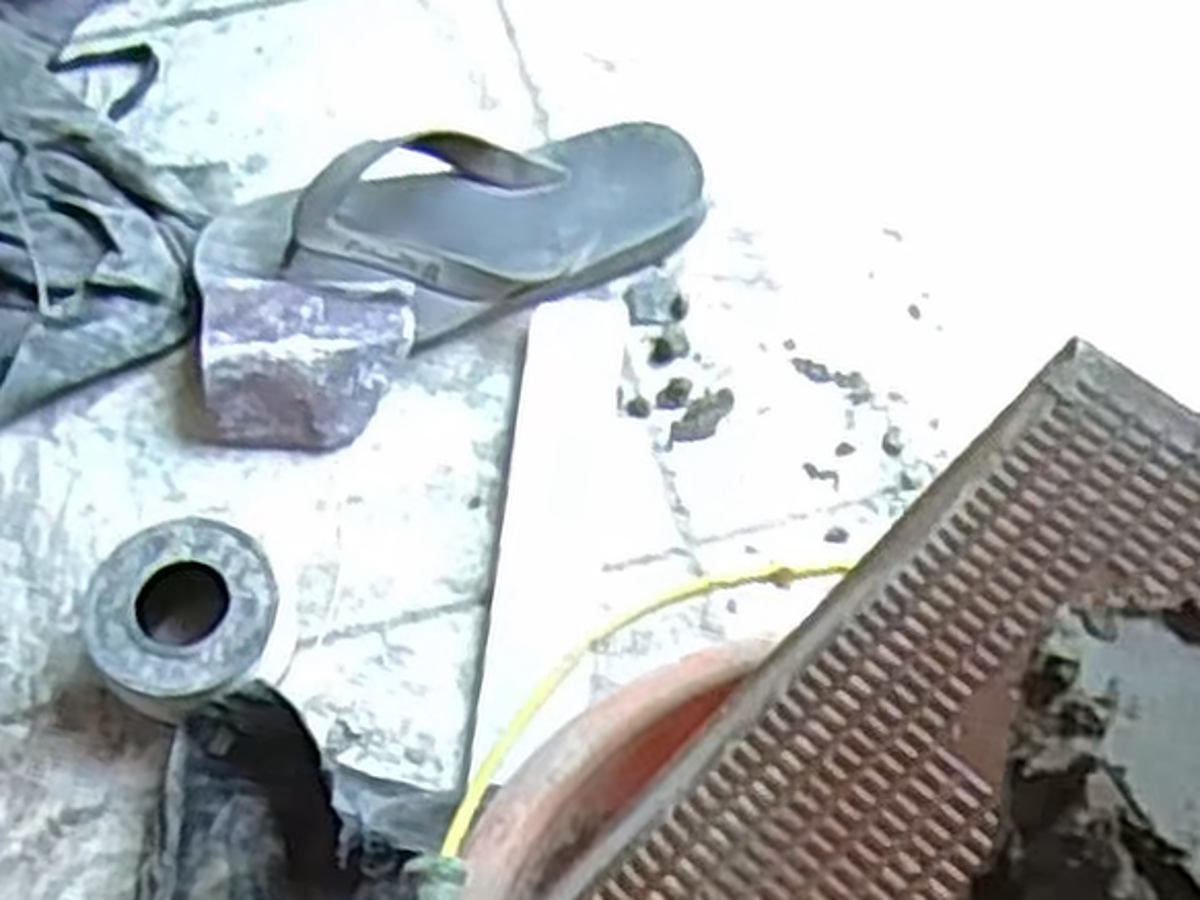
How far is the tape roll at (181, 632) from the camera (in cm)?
66.8
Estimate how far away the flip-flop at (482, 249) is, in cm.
76.0
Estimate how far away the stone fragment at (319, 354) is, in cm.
73.5
